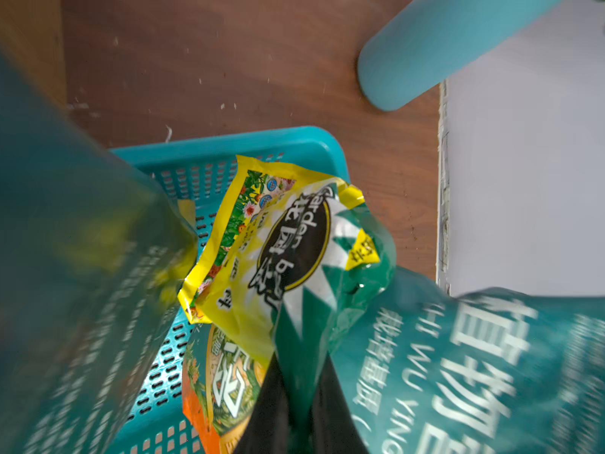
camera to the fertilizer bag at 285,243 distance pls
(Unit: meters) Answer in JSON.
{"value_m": 0.100}
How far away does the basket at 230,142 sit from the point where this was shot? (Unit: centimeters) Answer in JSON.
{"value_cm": 19.3}
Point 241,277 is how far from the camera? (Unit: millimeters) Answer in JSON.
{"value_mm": 118}
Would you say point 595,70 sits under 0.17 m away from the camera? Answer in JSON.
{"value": false}
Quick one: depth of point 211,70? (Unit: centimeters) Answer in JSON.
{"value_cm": 28.7}
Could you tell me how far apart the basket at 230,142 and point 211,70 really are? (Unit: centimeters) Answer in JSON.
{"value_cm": 15.1}
